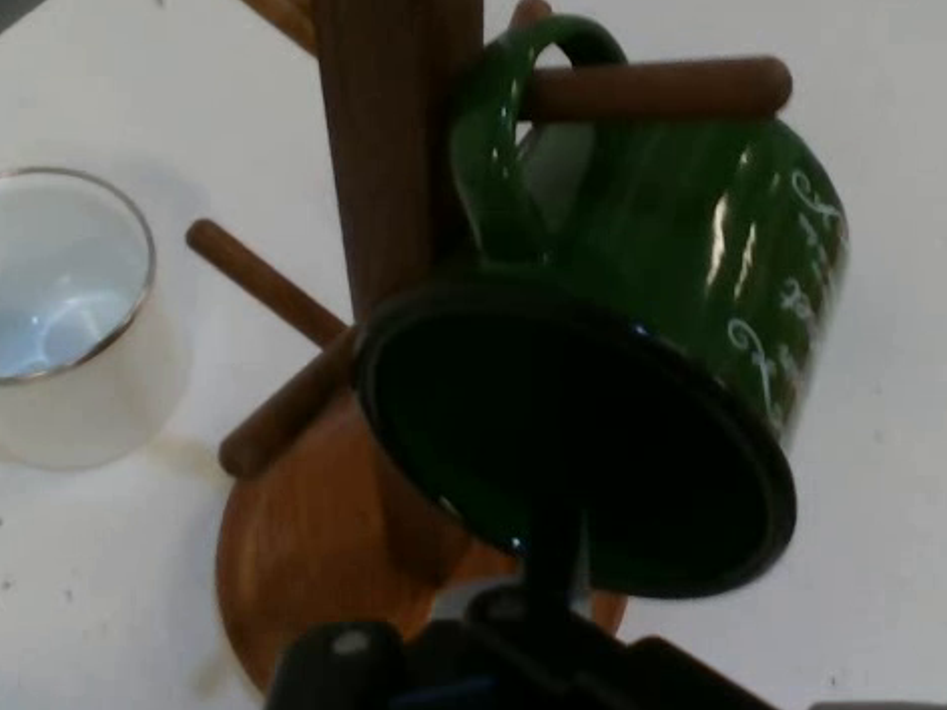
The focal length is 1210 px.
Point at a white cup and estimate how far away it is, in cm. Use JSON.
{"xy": [87, 351], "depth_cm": 40.2}
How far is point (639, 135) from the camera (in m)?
0.216
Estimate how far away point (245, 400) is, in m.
0.486
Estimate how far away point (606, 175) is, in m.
0.210
